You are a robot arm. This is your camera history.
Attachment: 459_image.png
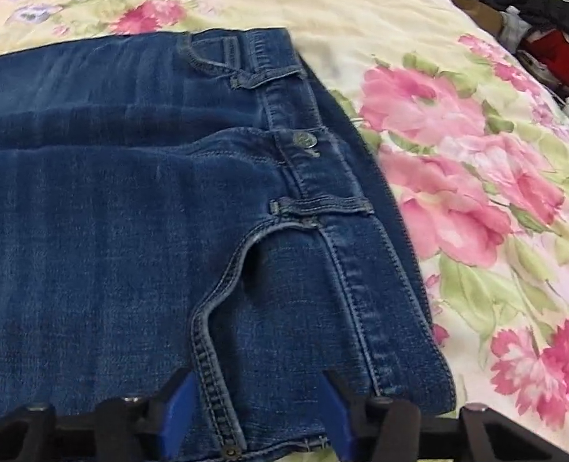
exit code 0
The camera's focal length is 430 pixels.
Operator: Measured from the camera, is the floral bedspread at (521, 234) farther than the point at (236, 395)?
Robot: Yes.
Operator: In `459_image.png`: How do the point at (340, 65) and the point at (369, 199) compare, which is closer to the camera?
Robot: The point at (369, 199).
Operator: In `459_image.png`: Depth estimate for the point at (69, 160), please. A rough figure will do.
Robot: 237 mm.
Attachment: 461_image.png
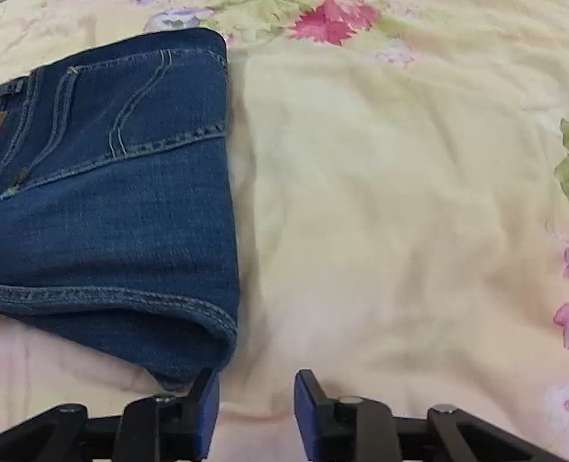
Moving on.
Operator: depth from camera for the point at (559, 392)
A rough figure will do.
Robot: 154 mm.
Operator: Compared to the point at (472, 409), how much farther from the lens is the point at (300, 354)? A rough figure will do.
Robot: 27 mm.
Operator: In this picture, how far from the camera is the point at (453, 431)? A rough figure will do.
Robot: 76 mm.
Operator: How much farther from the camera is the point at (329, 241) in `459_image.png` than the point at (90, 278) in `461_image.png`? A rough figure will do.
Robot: 44 mm.
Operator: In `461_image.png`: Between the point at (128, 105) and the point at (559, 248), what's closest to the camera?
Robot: The point at (559, 248).
